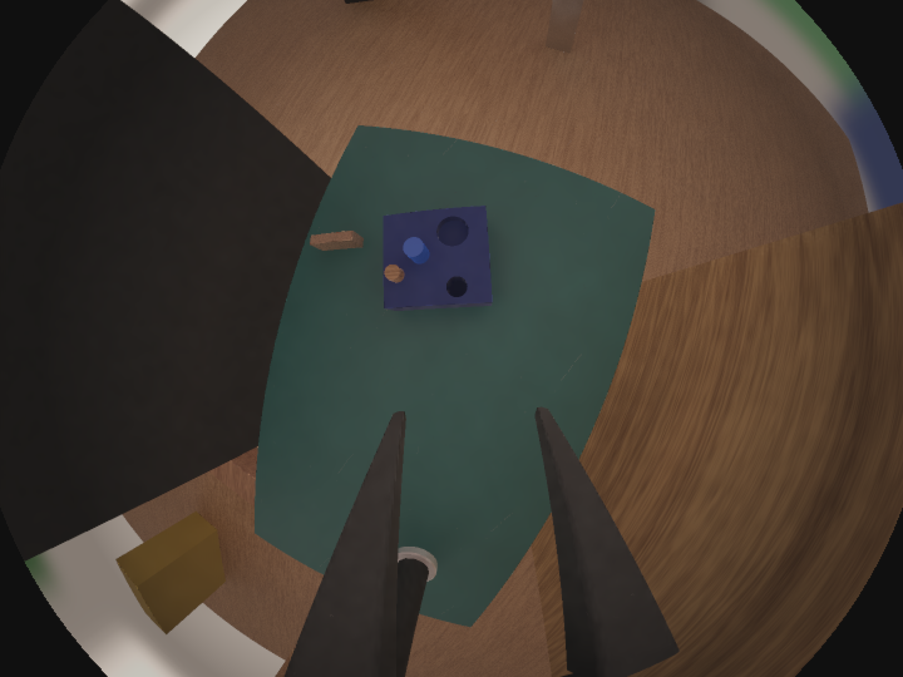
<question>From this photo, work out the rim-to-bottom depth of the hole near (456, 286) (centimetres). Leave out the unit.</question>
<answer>4</answer>
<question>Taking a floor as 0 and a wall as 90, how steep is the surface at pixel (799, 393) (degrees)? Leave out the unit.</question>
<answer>90</answer>
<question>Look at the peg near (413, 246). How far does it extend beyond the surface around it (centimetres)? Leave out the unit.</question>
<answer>4</answer>
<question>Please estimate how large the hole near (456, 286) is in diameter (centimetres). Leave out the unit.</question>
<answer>3</answer>
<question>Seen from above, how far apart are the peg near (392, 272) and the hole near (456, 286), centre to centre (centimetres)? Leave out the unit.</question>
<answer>8</answer>
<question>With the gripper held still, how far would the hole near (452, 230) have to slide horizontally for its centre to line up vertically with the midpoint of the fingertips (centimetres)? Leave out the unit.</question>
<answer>17</answer>
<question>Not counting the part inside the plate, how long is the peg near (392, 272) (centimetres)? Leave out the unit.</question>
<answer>2</answer>
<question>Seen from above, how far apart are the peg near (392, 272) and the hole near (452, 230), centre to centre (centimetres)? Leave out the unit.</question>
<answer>9</answer>
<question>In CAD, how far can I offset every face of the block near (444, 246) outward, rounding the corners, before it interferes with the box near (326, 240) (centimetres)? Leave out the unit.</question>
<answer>5</answer>
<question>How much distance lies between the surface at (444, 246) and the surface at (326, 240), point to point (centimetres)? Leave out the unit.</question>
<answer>18</answer>
